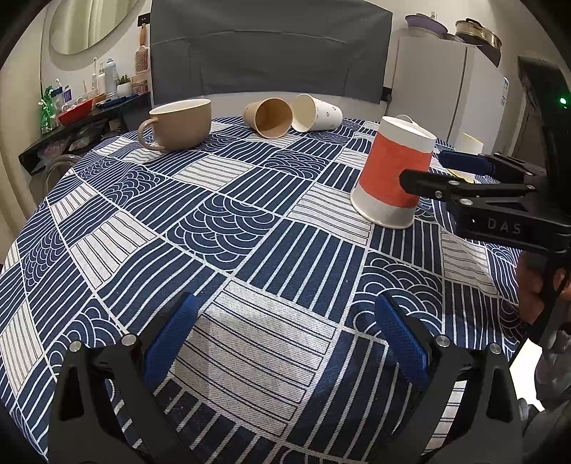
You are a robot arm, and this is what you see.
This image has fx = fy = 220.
The point at 445,290 sits 13.7 centimeters from the camera.
Looking through the camera, the point at 117,288 is about 11.7 centimeters away.
For the point at 229,321 versus the point at 124,377, the deeper object is the point at 229,321.
The segment joining the point at 124,377 and the point at 445,290 has a length of 20.2 centimeters.
Of the point at 106,179 and the point at 353,62, the camera is closer to the point at 106,179.
The camera is separated from the point at 279,210 by 19.4 centimeters.
